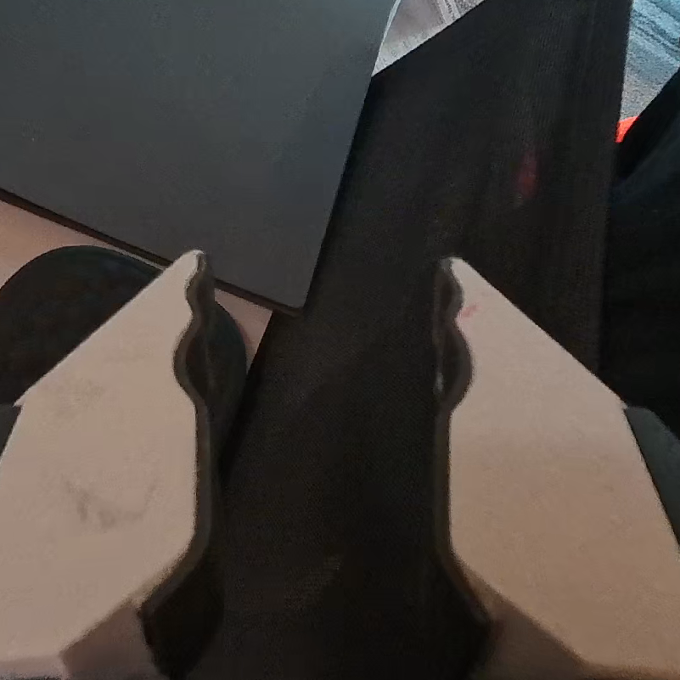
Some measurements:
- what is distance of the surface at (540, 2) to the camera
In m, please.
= 0.377
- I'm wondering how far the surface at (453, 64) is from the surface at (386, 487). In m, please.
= 0.298
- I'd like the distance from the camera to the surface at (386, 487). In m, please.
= 0.248
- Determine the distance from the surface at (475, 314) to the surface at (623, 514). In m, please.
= 0.043
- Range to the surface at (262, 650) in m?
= 0.254
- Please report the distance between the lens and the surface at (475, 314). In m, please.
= 0.112
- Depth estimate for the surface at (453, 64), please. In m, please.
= 0.432
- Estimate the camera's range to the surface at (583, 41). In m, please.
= 0.317
